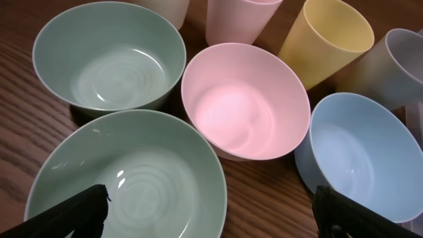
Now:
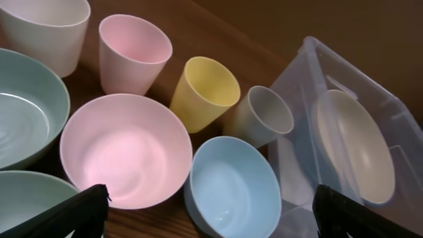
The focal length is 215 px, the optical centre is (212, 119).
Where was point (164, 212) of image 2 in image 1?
[273, 171]
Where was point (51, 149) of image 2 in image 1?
[168, 99]
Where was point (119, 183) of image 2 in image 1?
[227, 136]
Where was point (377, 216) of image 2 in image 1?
on the gripper
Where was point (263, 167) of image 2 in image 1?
[399, 135]
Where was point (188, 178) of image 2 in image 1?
[306, 136]
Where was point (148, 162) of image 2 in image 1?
[255, 118]
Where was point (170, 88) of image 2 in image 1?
[274, 43]
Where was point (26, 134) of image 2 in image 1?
[148, 84]
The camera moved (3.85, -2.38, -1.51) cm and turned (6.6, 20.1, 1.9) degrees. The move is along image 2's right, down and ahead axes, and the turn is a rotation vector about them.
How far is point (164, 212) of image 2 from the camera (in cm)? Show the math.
Match in image 1: (273, 171)
Lens distortion: small
Without the rotation = (273, 171) rotated by (-6.6, -20.1, -1.9) degrees = (199, 195)
Parallax in x = 199 - 164 = 35 px
Pixels from centre = 199 - 212 = -13 px
Depth = (focal length * move right - pixels from centre * move ahead) / parallax = (215 * 3.85 - (-13) * (-1.51)) / 35 = (827.75 - 19.63) / 35 = 808.12 / 35 = 23.1 cm
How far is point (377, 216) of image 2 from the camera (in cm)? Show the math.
Match in image 1: it moves with the camera, so can't triangulate
Depth: about 6.5 cm
